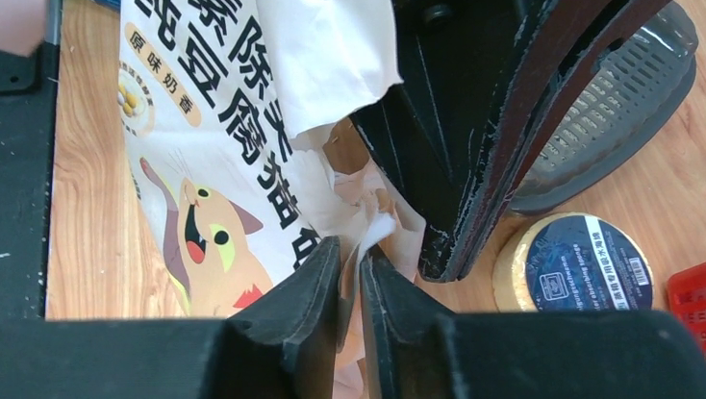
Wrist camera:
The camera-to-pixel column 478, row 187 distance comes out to 10.7 centimetres.
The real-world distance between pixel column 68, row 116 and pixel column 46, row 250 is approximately 11.4 centimetres.
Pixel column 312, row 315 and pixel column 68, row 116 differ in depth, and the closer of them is pixel column 312, row 315.
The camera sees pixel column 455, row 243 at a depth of 12.0 centimetres.
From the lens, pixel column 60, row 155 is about 33.3 centimetres away.
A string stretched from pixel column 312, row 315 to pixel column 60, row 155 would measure 34.4 centimetres.
